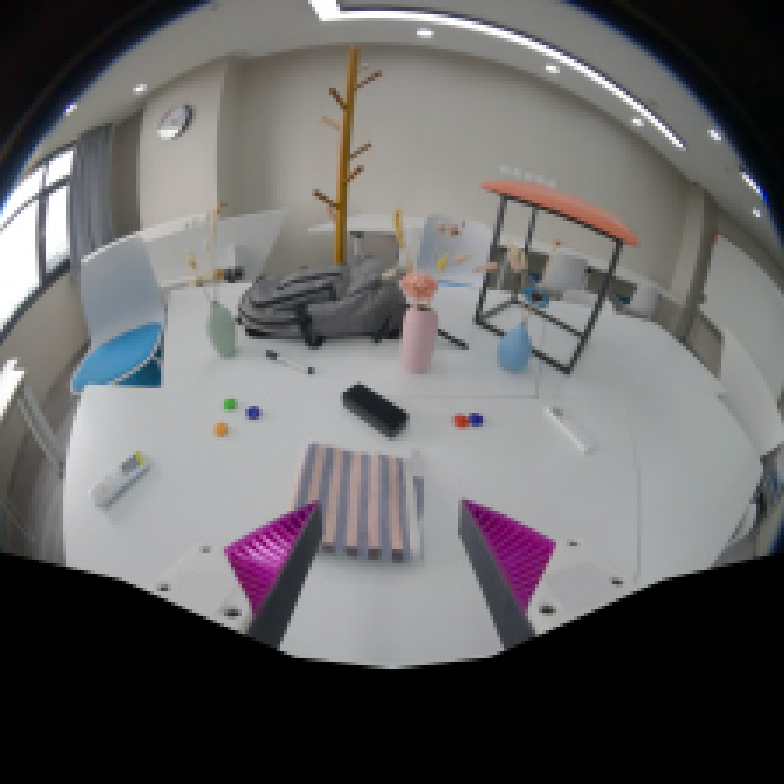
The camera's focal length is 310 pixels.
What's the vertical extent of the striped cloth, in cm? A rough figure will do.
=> 2 centimeters
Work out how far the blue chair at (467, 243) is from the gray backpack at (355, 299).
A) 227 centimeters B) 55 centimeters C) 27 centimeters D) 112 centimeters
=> D)
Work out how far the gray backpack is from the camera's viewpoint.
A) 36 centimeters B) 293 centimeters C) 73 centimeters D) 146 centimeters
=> C)
